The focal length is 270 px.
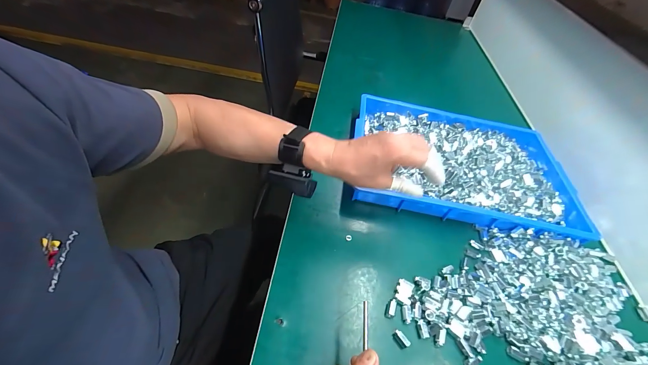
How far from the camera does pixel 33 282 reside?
0.675 ft

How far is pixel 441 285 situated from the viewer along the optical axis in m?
0.39

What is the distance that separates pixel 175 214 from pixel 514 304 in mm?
1349

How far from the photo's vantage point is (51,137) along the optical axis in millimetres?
214

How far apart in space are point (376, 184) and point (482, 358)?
25.3cm

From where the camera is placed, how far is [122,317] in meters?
0.32

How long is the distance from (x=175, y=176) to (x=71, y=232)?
1170 mm

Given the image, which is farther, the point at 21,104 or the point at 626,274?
the point at 626,274

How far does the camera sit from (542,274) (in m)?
0.42

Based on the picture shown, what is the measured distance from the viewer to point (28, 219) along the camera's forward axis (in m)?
0.20

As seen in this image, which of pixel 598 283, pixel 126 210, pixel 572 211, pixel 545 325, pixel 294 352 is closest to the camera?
pixel 294 352

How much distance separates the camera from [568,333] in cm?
36.2

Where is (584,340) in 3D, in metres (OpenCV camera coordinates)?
(0.345, 0.209, 0.361)

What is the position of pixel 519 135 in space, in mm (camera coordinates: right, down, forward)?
(456, -109, 636)

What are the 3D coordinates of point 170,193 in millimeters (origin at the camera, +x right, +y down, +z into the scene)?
(-739, 53, 1313)

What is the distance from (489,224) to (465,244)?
61mm

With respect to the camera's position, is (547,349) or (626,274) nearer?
(547,349)

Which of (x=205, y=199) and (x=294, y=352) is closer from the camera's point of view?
(x=294, y=352)

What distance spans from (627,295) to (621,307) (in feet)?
0.11

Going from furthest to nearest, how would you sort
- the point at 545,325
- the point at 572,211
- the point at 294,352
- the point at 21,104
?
1. the point at 572,211
2. the point at 545,325
3. the point at 294,352
4. the point at 21,104

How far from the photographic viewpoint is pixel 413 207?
47.9 centimetres

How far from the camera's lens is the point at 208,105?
1.274 ft

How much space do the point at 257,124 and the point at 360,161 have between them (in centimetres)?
15.2
